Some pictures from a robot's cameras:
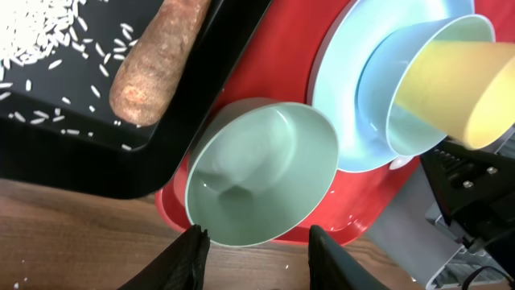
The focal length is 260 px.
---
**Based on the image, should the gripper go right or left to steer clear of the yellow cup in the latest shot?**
left

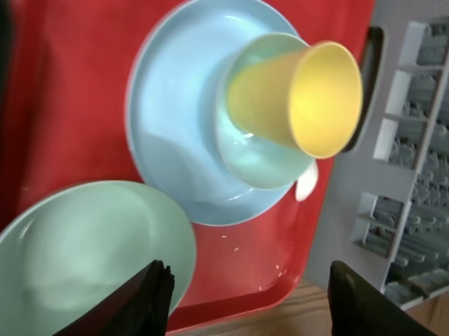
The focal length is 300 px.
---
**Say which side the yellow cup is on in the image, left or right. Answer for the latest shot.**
right

